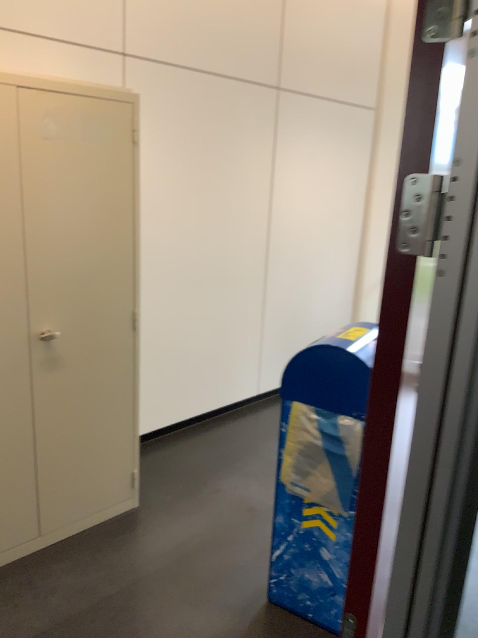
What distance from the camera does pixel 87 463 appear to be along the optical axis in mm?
2387

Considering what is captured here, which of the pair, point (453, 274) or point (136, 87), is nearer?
point (453, 274)

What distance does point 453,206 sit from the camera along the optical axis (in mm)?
759

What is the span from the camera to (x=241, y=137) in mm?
3258

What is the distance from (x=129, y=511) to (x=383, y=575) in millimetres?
1846

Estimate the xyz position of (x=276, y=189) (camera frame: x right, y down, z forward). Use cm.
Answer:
(26, -82, 358)

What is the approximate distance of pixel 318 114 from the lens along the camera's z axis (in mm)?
3707

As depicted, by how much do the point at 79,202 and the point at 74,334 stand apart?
0.54 meters

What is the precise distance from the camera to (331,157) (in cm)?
387

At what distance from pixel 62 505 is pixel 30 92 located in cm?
168

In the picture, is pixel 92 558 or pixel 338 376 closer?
pixel 338 376

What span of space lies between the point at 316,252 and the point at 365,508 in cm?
315

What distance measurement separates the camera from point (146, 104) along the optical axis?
2.69m

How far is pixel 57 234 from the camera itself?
2.06 m

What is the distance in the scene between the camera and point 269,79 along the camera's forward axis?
3.30m

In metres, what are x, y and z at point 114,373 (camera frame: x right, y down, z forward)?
(-0.55, 0.28, 2.40)

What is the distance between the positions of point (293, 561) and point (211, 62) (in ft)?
8.37

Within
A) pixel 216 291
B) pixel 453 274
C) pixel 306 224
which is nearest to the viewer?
pixel 453 274

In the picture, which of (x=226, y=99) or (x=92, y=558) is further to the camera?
(x=226, y=99)

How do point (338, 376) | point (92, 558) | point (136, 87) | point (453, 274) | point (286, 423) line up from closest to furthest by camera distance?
1. point (453, 274)
2. point (338, 376)
3. point (286, 423)
4. point (92, 558)
5. point (136, 87)

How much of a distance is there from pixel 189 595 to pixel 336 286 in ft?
8.78

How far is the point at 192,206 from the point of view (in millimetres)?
3111

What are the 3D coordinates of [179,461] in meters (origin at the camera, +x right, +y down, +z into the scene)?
(-0.33, 0.85, 3.04)
